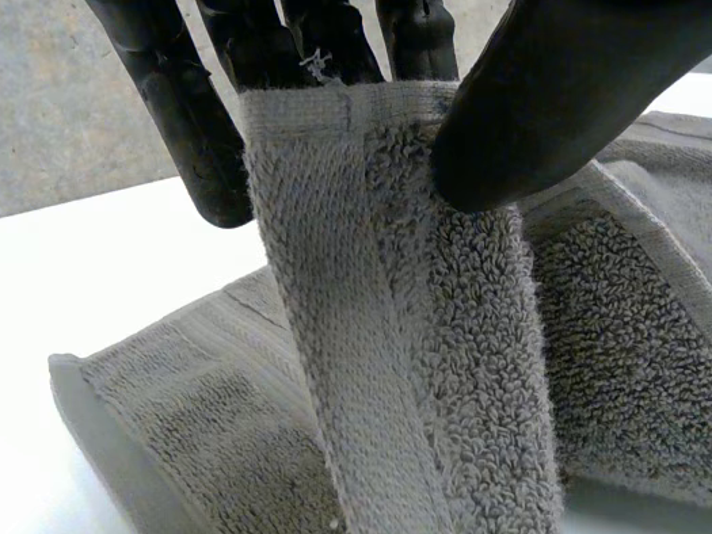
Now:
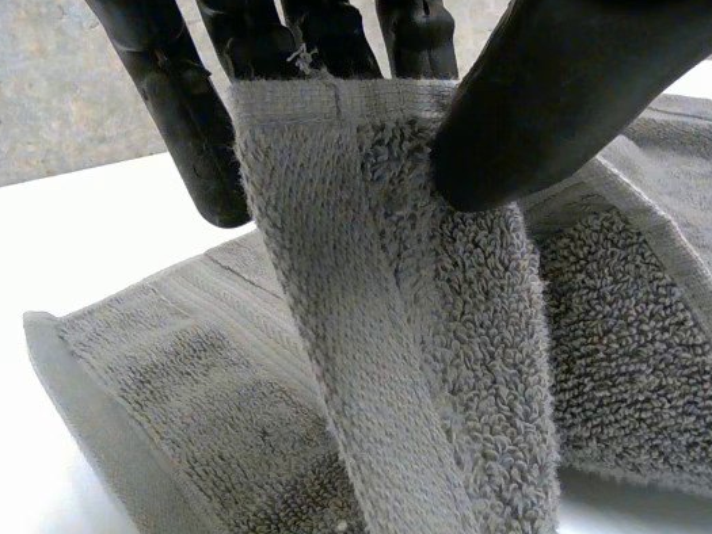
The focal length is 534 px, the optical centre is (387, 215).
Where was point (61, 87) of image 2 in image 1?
[73, 115]
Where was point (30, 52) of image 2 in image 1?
[43, 81]
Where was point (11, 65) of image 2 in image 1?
[25, 95]
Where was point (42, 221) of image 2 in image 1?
[57, 250]
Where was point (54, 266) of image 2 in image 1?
[71, 298]
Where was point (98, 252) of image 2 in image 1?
[114, 283]
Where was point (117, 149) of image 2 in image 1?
[128, 175]
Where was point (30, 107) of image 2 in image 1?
[43, 135]
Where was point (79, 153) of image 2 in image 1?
[91, 179]
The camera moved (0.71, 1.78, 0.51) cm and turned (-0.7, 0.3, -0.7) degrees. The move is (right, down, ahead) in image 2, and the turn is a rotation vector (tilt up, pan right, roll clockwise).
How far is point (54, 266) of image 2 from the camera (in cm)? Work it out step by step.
Same point in image 1: (71, 298)
Lens distortion: small
With the camera's turn undone = (71, 298) rotated by (0.7, -0.3, 0.7) degrees = (67, 288)
Shift in y = 288 - 266 = 22 px
Pixels from centre = 288 - 215 = 73 px
Depth = (focal length * move down - pixels from centre * move ahead) / shift = (534 * 1.78 - 73 * 0.51) / 22 = (950.52 - 37.23) / 22 = 913.29 / 22 = 41.5 cm
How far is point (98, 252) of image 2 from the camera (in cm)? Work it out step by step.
Same point in image 1: (114, 283)
Lens distortion: small
With the camera's turn undone = (114, 283) rotated by (0.7, -0.3, 0.7) degrees = (110, 273)
Shift in y = 273 - 252 = 21 px
Pixels from centre = 273 - 215 = 58 px
Depth = (focal length * move down - pixels from centre * move ahead) / shift = (534 * 1.78 - 58 * 0.51) / 21 = (950.52 - 29.58) / 21 = 920.94 / 21 = 43.9 cm
